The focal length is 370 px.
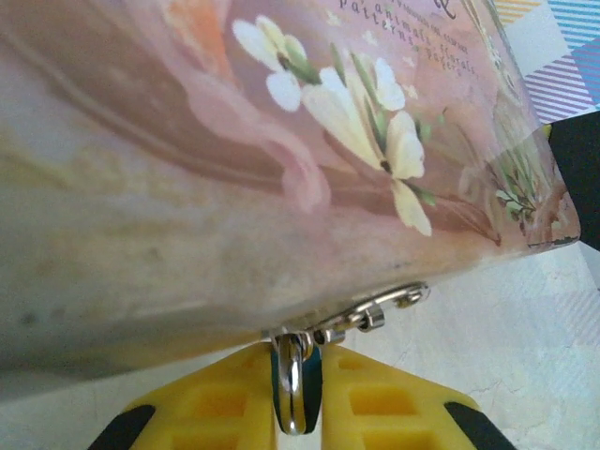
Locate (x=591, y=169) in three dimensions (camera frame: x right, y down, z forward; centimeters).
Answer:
(11.1, -2.1, 13.6)

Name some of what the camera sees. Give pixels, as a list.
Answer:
- silver hasp [386, 304]

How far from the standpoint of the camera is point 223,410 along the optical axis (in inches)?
2.82

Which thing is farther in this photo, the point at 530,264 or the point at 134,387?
the point at 530,264

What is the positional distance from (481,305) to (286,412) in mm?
223

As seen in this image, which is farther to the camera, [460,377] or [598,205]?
[460,377]

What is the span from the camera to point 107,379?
0.094 m

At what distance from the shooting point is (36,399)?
8.4 centimetres

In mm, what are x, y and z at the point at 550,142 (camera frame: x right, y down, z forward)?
(99, -33, 141)

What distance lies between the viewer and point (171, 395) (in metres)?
0.067

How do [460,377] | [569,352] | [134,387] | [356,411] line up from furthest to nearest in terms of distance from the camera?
[569,352], [460,377], [134,387], [356,411]

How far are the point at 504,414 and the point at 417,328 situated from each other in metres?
0.098

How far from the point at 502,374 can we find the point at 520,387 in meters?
0.028

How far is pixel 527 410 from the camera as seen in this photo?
9.83 inches

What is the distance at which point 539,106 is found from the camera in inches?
22.90

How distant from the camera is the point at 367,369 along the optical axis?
0.076m

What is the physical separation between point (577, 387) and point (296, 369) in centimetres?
38.1

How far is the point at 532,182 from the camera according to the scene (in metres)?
0.115
